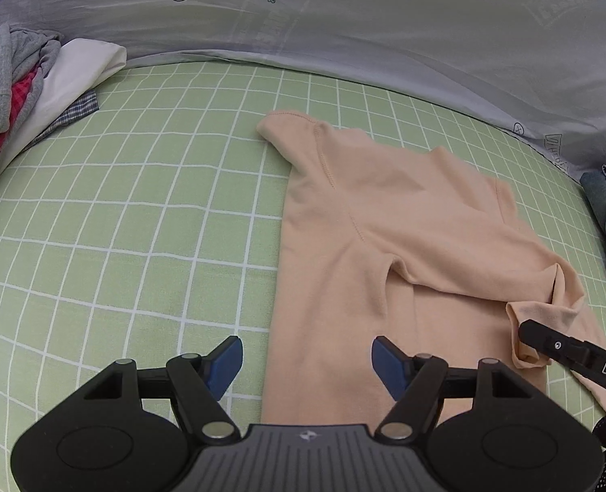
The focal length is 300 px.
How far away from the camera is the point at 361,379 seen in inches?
6.90

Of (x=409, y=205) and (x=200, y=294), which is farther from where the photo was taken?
(x=409, y=205)

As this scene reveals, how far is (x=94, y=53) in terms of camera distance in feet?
0.895

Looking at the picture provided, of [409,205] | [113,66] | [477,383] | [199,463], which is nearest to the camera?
[199,463]

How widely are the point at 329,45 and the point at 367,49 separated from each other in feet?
0.183

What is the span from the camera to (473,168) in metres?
0.332

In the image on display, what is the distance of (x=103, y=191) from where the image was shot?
9.14 inches

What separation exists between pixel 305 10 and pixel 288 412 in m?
0.454

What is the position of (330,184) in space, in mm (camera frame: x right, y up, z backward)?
(22, 51, -247)

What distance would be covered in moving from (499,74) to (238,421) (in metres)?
0.575

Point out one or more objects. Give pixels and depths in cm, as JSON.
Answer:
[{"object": "shirt", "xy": [348, 227], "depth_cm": 22.6}, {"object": "green checked bed", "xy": [126, 219], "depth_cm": 22.2}, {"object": "grey sheet", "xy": [389, 37], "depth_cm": 35.5}]

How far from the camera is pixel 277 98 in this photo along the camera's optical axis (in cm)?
33.2

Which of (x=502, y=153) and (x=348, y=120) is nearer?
(x=348, y=120)

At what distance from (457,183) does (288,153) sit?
18.9cm

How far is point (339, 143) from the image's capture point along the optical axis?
0.270 m

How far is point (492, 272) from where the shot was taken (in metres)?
0.232

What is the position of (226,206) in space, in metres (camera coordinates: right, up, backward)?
(-0.063, 0.033, -0.244)

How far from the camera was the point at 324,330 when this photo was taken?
0.639 feet
